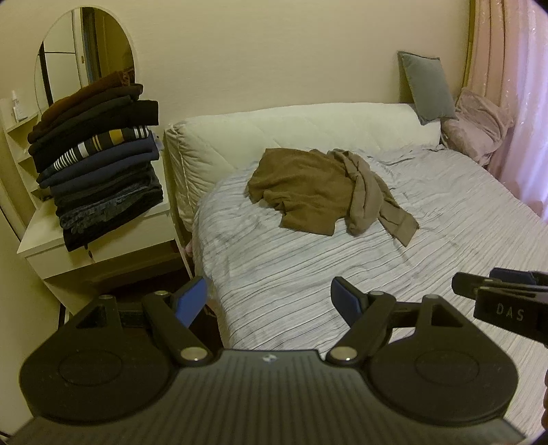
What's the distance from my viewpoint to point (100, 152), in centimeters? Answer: 50.8 centimeters
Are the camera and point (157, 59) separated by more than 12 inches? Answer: Yes
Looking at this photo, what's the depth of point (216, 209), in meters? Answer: 0.762 meters
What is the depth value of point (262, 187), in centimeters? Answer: 74.2 centimeters
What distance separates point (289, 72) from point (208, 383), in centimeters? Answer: 106.9 centimeters
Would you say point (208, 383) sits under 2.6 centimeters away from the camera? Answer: No
